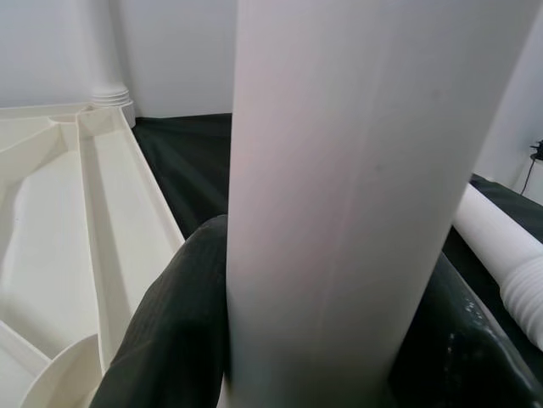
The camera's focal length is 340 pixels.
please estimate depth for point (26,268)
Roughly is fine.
Estimated at 8 inches.

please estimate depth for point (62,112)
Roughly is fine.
Estimated at 18 inches.

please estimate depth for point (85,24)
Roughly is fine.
Estimated at 18 inches.

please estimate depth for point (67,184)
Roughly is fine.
Estimated at 12 inches.

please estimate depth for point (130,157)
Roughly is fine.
Estimated at 14 inches.

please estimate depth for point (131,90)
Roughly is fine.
Estimated at 20 inches.

